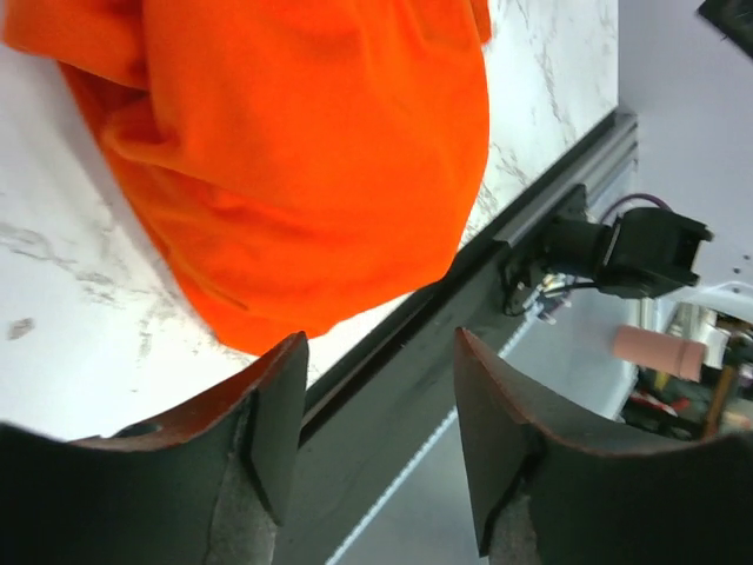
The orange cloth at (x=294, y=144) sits 0.098 m from the gripper's fingertips.
